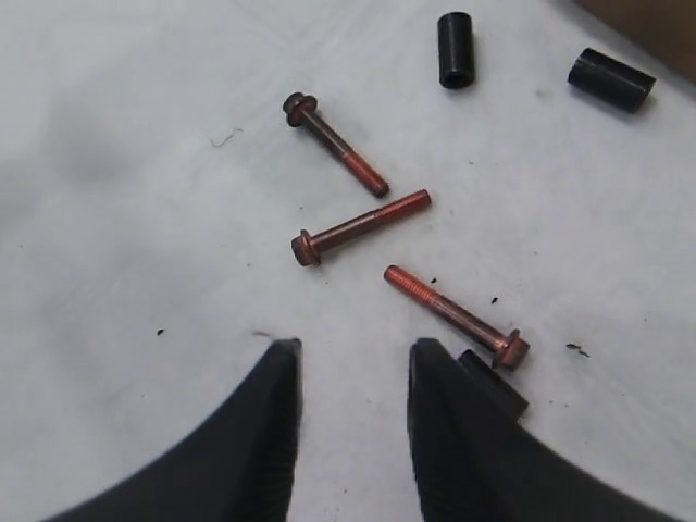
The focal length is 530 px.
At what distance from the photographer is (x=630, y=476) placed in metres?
0.223

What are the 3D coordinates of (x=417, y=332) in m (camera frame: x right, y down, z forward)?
(0.032, 0.046, 0.259)

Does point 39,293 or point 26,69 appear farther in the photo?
point 26,69

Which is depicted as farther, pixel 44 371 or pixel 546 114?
pixel 44 371

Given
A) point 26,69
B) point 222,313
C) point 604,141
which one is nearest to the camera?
point 604,141

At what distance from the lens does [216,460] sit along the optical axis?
0.230 feet

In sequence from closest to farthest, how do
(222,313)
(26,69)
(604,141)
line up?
(604,141) < (222,313) < (26,69)

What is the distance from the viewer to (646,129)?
0.248m

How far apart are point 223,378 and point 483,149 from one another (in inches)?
7.04

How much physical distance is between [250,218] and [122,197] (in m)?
0.087

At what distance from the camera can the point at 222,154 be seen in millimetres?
310

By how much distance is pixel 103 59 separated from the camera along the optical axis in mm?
350

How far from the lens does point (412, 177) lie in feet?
0.903

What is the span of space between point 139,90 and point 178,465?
313 millimetres

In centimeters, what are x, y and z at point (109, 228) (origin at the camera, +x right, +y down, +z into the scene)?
(-14.5, -0.5, 32.1)

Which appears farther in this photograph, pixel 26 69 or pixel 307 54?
pixel 26 69

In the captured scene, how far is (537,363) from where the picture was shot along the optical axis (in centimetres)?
24.1

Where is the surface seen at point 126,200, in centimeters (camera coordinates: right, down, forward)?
(-13.5, -2.2, 32.2)

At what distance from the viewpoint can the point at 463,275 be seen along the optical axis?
258mm

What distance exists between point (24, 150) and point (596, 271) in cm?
34.9

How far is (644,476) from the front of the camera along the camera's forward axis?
0.727 ft

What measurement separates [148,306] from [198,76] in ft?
0.460

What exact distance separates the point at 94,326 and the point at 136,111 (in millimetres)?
133
